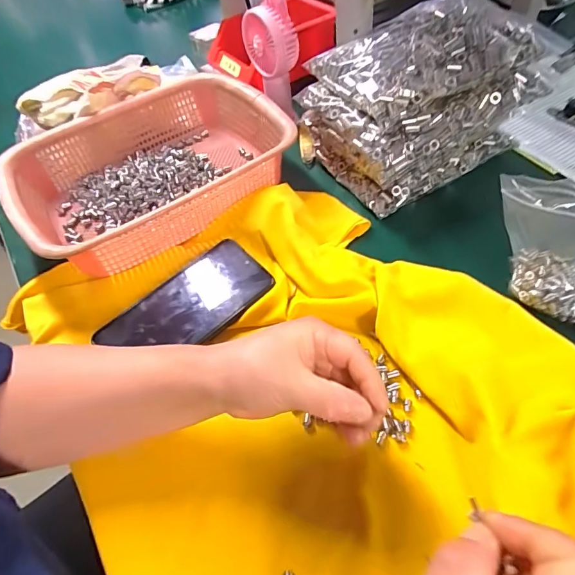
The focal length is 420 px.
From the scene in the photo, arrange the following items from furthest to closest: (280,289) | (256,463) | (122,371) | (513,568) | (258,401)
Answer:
1. (280,289)
2. (256,463)
3. (122,371)
4. (258,401)
5. (513,568)

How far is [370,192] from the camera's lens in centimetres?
46.2

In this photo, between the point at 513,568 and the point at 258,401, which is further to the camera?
the point at 258,401

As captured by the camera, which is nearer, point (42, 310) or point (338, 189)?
point (42, 310)

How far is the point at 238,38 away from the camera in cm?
61.2

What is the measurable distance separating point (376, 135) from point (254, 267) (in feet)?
0.565

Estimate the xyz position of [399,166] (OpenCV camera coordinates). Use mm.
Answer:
(109, -117, 401)

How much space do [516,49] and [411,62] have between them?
4.40 inches

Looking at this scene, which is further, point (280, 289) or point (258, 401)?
point (280, 289)

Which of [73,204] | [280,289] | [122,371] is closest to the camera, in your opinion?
[122,371]

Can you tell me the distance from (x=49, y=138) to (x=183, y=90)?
0.171m

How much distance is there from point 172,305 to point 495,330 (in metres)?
0.289

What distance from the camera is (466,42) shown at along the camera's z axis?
39.8 centimetres

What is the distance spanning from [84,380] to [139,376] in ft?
0.124

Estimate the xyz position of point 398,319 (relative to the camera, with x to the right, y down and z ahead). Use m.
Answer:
(0.094, 0.027, 0.351)

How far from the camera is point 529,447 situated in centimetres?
30.1

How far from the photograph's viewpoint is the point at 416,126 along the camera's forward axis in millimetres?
395

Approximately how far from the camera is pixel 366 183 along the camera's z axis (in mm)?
467

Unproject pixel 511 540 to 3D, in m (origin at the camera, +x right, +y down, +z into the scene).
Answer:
(0.093, 0.105, 0.174)

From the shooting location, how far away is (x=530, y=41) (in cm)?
40.6

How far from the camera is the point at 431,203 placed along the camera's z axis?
483mm

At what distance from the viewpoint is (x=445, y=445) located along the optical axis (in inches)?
12.46

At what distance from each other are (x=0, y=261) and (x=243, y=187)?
1.675 meters
